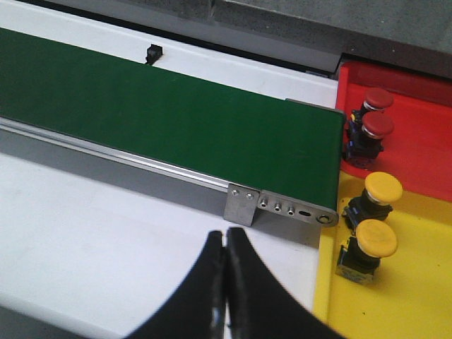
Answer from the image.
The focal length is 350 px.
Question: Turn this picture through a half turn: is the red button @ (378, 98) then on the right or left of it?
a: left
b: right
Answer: a

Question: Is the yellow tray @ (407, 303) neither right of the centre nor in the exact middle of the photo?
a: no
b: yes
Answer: a

